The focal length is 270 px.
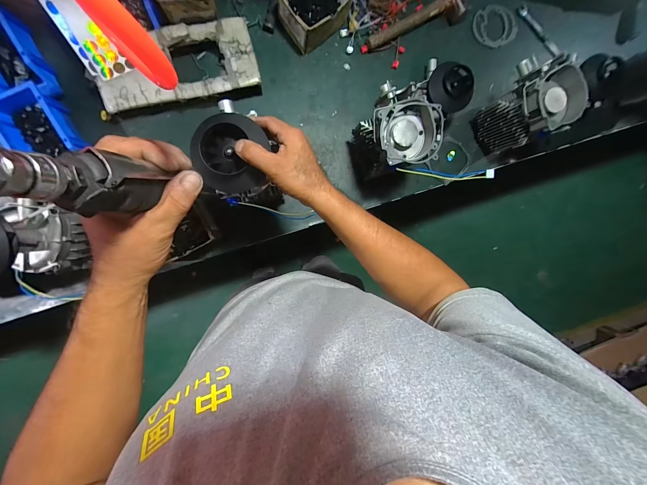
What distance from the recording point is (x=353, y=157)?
27.88 inches

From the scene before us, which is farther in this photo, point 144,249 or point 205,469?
point 144,249

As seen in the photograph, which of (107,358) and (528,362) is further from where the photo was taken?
(107,358)

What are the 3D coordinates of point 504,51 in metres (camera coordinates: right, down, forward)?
(0.501, -0.531, 0.754)

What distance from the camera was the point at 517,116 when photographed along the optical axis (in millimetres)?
621

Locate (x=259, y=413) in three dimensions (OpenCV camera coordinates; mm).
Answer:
(-44, 118, 187)

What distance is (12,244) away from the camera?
36.7 centimetres

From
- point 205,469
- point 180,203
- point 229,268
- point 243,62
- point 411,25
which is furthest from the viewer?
point 229,268

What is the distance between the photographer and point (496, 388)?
18.1 centimetres

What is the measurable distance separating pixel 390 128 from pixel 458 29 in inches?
17.99

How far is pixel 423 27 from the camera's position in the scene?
71.0 cm

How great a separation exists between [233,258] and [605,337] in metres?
2.362

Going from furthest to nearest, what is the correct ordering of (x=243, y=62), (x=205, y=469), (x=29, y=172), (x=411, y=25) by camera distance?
(x=411, y=25) > (x=243, y=62) > (x=205, y=469) > (x=29, y=172)

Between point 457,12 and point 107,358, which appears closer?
point 107,358

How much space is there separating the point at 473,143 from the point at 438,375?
76.1cm

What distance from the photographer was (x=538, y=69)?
0.562m

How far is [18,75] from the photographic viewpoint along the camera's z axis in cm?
59.1

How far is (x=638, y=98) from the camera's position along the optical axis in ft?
2.467

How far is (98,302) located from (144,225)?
86 millimetres

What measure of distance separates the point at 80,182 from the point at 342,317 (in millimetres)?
217

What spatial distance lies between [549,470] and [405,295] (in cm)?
24.3

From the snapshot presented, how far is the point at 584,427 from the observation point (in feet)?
0.508

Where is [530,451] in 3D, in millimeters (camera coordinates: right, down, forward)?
(114, 116, 150)
